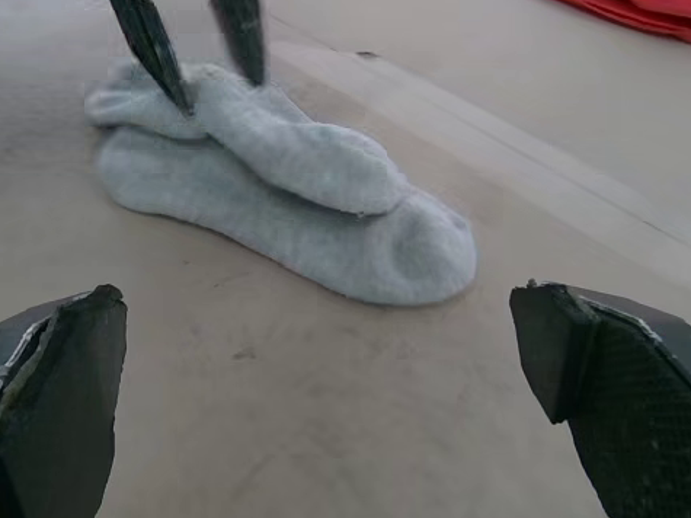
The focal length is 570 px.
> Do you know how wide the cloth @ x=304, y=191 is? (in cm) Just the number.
6.6
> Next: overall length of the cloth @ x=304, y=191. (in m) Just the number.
0.219
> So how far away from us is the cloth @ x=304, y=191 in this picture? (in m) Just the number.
0.254
